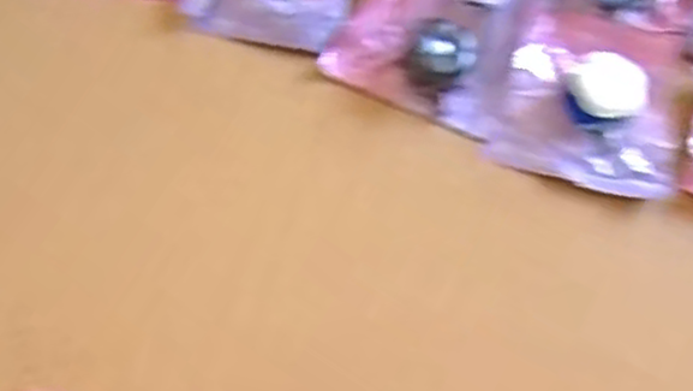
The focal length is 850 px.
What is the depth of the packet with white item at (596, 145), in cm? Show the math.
Endpoints: (487, 141), (673, 189)
Real size ~ 9.4 cm
Size in the image = sqrt((673 - 487)**2 + (189 - 141)**2) = 192 px
Distance from the camera = focal length * real size / size in the image = 850 * 9.4 / 192 = 41.6 cm
